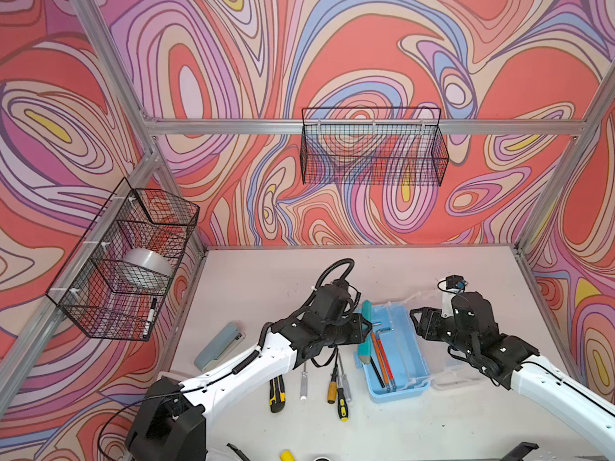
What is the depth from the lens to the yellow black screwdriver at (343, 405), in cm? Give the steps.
Opposite edges: (343, 388), (343, 422)
Real span ≈ 8.2 cm
Span in the image = 422 - 388 = 34 px
Focal length ≈ 340 px
Depth = focal length · real span / span in the image = 340 · 8.2 / 34 = 82.0 cm
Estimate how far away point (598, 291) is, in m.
0.894
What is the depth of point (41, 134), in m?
0.619
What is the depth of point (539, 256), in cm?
118.1
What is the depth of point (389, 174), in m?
1.076
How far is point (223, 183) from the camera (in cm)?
108.1
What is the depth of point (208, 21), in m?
0.765
